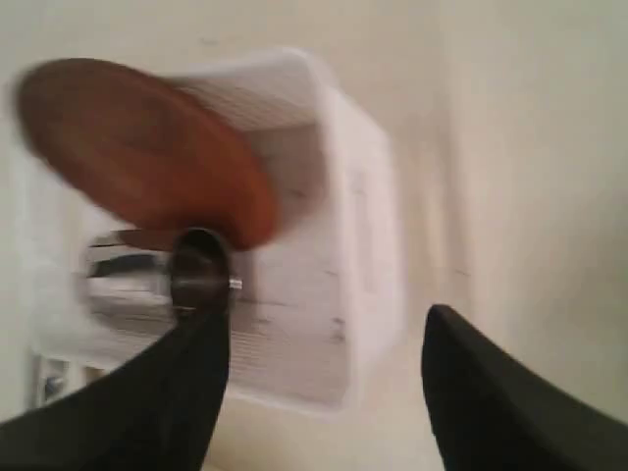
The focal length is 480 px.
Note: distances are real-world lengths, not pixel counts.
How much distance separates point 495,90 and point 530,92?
0.054 feet

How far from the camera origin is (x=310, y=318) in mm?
298

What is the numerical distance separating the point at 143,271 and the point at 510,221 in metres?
0.20

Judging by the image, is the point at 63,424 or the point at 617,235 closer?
the point at 63,424

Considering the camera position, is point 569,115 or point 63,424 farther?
point 569,115

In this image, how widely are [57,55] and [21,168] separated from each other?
0.10 metres

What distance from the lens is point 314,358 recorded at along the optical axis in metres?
0.30

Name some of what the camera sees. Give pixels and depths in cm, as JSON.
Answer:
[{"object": "basket", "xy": [363, 196], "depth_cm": 28.1}]

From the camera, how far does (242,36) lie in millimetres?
316

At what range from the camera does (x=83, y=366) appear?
1.288ft

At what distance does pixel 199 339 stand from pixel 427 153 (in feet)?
0.65

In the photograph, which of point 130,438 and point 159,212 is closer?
point 130,438

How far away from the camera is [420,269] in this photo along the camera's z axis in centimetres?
26.6

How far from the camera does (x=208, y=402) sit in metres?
0.10

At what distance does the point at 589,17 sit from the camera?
0.751 ft

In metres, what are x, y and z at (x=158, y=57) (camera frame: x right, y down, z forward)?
(-0.111, -0.114, 0.350)

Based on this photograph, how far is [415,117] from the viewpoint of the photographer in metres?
0.27

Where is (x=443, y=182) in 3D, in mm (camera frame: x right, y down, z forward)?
(70, -18, 261)
